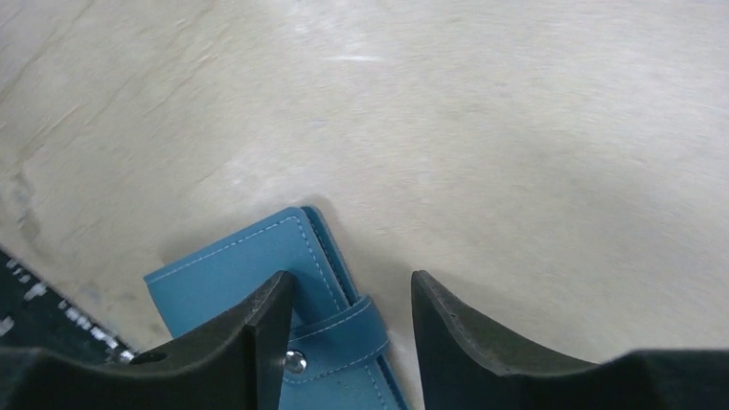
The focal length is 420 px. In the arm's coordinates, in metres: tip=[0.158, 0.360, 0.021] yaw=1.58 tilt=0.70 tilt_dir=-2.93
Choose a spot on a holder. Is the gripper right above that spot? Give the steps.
Holder: at (231, 269)
Going straight down, the gripper lands at: (358, 268)
Error right in the picture ≈ -0.046 m
Error up in the picture ≈ 0.001 m
Picture right, in the arm's axes = (cos(yaw), sin(yaw)) = (cos(1.58), sin(1.58)) = (-0.009, 1.000)
Picture up, in the arm's axes = (-sin(yaw), cos(yaw)) = (-1.000, -0.009)
Move = error right × picture right + error up × picture up = -0.046 × (-0.009, 1.000) + 0.001 × (-1.000, -0.009) = (-0.001, -0.046) m
New position = tip + move = (0.158, 0.360) + (-0.001, -0.046) = (0.157, 0.314) m
Length of the move = √((-0.001)² + (-0.046)²) = 0.046 m
Lined up (within 0.02 m)? 0.046 ≥ 0.02, so no
